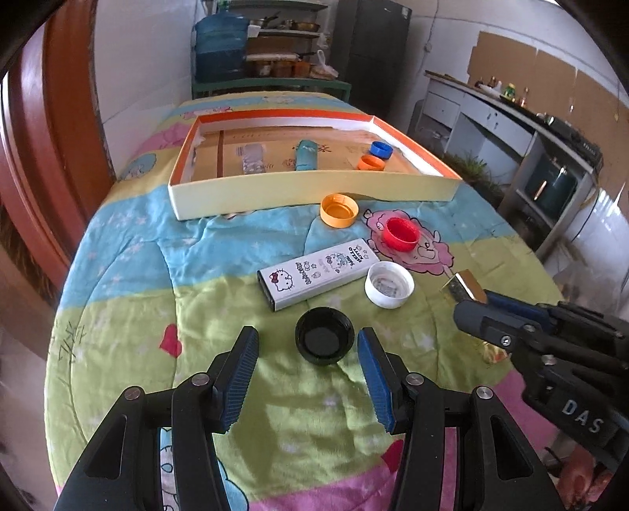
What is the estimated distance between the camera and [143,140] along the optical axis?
1.028 ft

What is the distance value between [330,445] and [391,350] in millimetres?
62

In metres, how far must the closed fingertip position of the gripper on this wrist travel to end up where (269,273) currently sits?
0.04

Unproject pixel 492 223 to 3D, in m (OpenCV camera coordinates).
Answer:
(0.232, -0.058, 0.240)

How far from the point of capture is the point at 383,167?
9.90 inches

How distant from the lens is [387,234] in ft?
0.58

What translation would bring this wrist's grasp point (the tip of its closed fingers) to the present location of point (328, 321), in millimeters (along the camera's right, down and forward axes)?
(10, -7, -2)

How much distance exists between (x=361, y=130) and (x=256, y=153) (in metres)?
0.24

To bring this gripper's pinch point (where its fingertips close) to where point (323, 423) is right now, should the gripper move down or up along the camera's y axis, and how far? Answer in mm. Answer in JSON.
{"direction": "down", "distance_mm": 38}

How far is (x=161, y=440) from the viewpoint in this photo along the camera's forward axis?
0.08 m

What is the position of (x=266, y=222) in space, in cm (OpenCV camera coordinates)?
(-3.3, -3.6, 18.2)

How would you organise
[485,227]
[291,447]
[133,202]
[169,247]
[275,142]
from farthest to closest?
[275,142] → [485,227] → [133,202] → [169,247] → [291,447]

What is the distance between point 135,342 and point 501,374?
9.14 inches

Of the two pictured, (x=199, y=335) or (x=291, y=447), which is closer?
(x=291, y=447)

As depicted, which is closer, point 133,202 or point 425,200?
point 133,202

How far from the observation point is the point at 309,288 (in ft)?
0.45

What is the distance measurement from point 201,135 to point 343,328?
33.7 cm

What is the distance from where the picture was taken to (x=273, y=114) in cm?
32.0

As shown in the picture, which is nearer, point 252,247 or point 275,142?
point 252,247

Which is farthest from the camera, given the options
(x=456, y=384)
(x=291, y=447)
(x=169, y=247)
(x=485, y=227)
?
(x=485, y=227)

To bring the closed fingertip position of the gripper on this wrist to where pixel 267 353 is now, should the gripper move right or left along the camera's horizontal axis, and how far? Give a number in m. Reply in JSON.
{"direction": "left", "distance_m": 0.021}

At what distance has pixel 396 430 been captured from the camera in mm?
62

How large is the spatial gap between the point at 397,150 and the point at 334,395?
34.6 centimetres

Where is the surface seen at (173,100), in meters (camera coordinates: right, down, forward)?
(-0.395, -0.487, 0.492)

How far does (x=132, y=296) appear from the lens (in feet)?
0.41

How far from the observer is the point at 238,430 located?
3.54 inches

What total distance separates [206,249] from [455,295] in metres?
0.16
